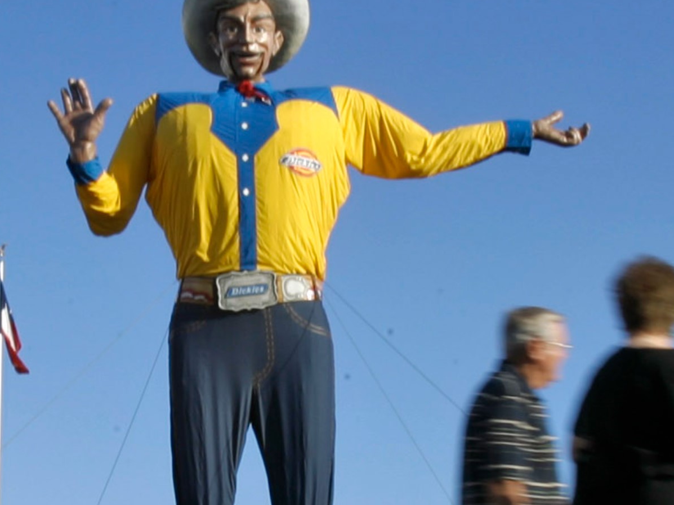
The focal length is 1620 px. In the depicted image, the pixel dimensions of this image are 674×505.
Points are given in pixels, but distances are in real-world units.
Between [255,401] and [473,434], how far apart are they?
133 cm

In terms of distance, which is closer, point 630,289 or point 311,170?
point 630,289

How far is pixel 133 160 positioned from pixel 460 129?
149cm

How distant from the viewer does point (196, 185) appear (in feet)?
22.9

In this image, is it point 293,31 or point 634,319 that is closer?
point 634,319

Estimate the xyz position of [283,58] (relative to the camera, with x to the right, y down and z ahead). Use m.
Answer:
(-0.26, -0.93, 7.74)

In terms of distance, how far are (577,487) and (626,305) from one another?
0.60 meters

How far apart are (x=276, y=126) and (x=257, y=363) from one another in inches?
42.3

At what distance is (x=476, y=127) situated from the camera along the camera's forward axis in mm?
7367

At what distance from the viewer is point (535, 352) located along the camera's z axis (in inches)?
232

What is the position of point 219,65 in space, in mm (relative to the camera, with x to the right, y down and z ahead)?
(-561, -894, 7707)

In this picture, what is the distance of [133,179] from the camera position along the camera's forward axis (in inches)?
283

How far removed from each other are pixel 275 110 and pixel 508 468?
7.39 ft

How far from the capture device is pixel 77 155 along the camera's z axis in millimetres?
6707

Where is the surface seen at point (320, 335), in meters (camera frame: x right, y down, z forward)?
(-0.07, 0.35, 6.91)

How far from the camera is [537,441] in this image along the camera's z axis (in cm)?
580

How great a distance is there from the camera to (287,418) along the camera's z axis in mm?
6764

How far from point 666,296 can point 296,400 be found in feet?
7.14

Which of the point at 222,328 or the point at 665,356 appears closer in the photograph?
the point at 665,356

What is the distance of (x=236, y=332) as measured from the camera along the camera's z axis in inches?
267

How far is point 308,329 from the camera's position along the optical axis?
686 centimetres
